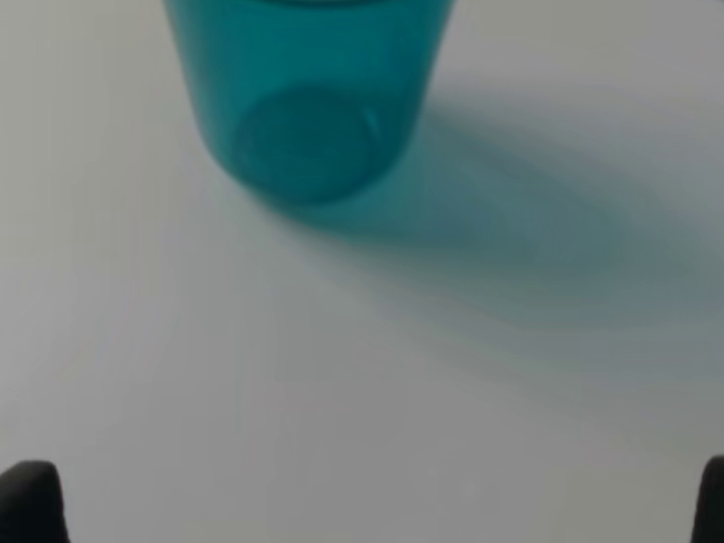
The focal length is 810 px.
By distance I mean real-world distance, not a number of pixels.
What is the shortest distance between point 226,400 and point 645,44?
190 mm

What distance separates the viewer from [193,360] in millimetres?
239

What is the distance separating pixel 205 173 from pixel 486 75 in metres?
0.101

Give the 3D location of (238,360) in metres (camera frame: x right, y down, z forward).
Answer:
(-0.036, 0.026, 0.241)

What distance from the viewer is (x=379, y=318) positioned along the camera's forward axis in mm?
249

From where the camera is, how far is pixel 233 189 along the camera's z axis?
0.260 metres

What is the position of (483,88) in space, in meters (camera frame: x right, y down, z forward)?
(0.041, -0.062, 0.279)

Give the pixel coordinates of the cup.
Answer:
(311, 68)

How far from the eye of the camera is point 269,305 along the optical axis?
0.247 metres

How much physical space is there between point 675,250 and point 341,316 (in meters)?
0.110

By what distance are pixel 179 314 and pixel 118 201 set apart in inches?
1.67

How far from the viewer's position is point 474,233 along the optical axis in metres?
0.261

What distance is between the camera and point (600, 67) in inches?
11.25

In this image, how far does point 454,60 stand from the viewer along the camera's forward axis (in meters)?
0.282

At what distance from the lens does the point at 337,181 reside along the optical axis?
25.5cm
